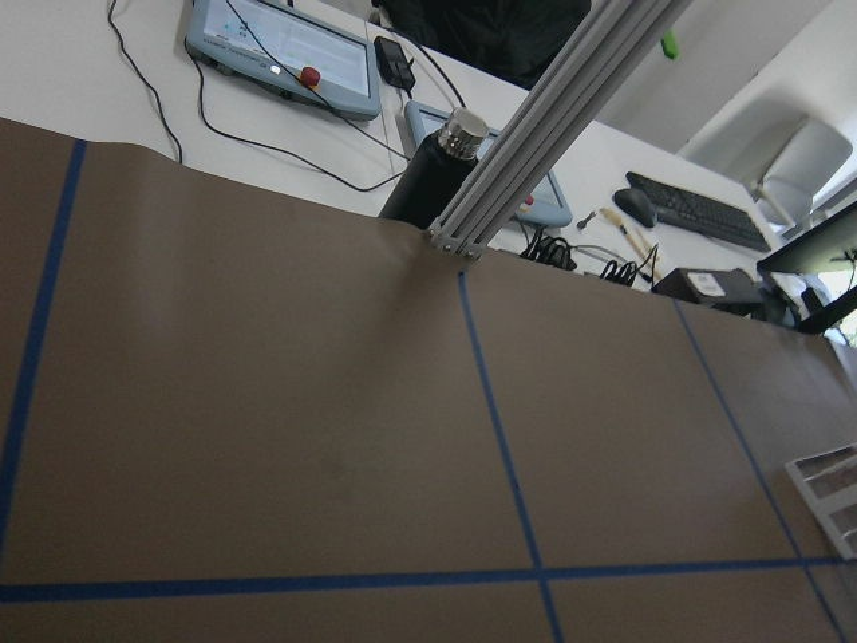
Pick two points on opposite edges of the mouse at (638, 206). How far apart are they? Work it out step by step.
Actual size ≈ 10.0 cm
Opposite edges: (621, 189), (655, 223)
Size in the image = √((655 − 621)² + (223 − 189)²) = 48 px
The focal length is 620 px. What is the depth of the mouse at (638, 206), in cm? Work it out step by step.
Depth = focal length × actual size ÷ size in the image = 620 × 10.0 ÷ 48 = 129.2 cm
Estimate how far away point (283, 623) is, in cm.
41.7
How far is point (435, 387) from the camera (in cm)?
60.8
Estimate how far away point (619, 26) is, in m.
0.526
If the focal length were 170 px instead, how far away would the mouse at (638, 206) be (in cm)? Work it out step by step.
Depth = focal length × actual size ÷ size in the image = 170 × 10.0 ÷ 48 = 35.4 cm
